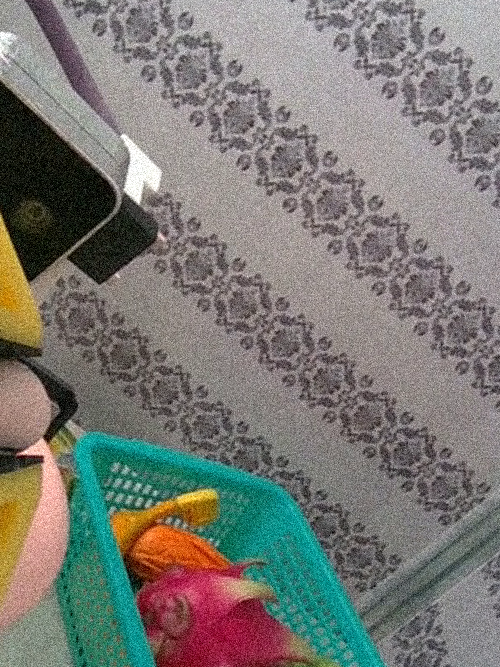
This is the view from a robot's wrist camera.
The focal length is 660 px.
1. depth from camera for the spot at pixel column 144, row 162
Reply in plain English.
The spot at pixel column 144, row 162 is at a depth of 19.6cm.
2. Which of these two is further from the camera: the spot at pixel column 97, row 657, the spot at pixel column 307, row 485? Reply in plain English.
In this photo, of the spot at pixel column 97, row 657 and the spot at pixel column 307, row 485, the more distant one is the spot at pixel column 307, row 485.
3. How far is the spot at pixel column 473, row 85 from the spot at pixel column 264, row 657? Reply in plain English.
The vector from the spot at pixel column 473, row 85 to the spot at pixel column 264, row 657 has a length of 51.7cm.
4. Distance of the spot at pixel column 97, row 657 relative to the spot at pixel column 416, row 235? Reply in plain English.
distance from the spot at pixel column 416, row 235 to the spot at pixel column 97, row 657 is roughly 46.6cm
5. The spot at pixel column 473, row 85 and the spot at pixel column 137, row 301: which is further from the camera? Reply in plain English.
Depth comparison of the spot at pixel column 473, row 85 and the spot at pixel column 137, row 301: the farther is the spot at pixel column 137, row 301.
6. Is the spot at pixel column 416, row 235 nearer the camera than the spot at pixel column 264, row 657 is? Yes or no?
no
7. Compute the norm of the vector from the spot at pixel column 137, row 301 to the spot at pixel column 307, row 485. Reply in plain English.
As the crow flies, the spot at pixel column 137, row 301 to the spot at pixel column 307, row 485 is 27.8cm.
